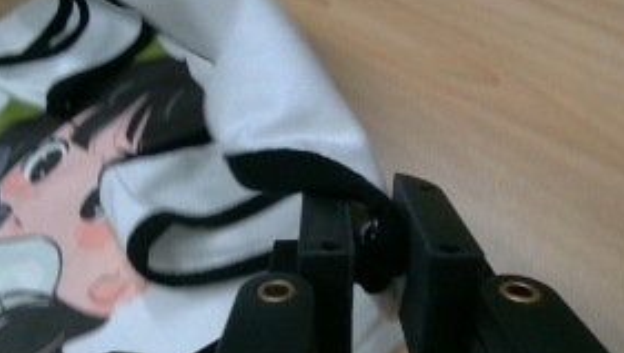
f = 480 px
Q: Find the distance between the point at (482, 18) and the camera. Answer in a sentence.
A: Along the camera's viewing axis, the point at (482, 18) is 21.0 cm out.
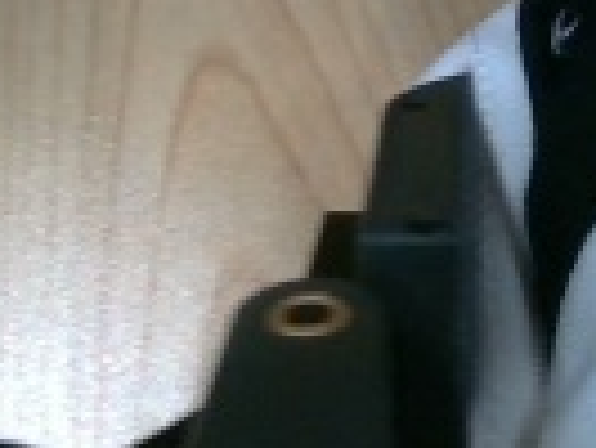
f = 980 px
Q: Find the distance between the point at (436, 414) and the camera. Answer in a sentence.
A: Along the camera's viewing axis, the point at (436, 414) is 7.3 cm out.
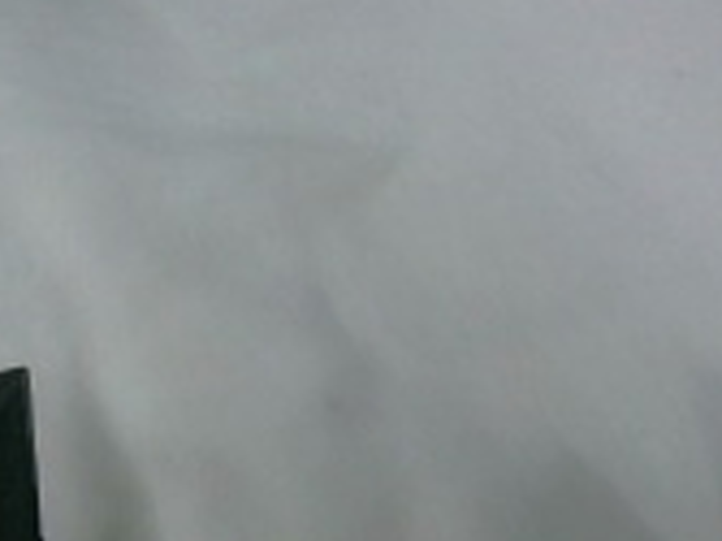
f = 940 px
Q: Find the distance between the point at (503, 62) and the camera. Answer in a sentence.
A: Along the camera's viewing axis, the point at (503, 62) is 17.2 cm out.
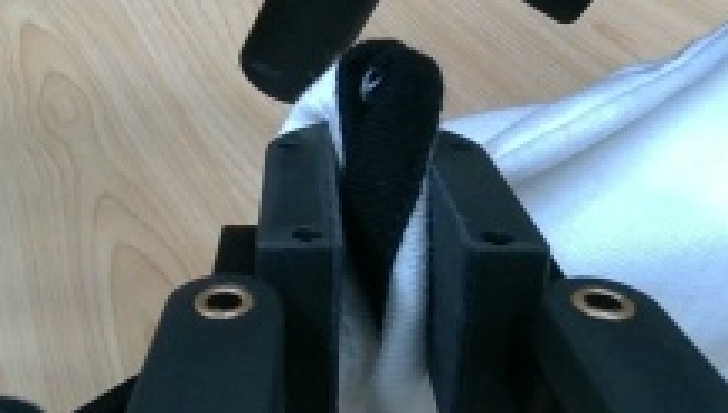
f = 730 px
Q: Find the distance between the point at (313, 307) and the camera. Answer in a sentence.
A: Along the camera's viewing axis, the point at (313, 307) is 7.5 cm out.
